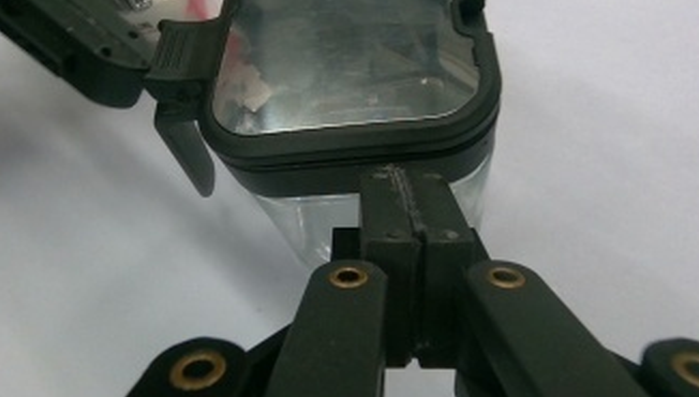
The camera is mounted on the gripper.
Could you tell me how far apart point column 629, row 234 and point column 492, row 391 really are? Around 13.1 centimetres.
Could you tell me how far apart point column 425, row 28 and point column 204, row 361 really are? Around 7.4 centimetres.
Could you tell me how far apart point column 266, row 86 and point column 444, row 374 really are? Around 11.2 centimetres.
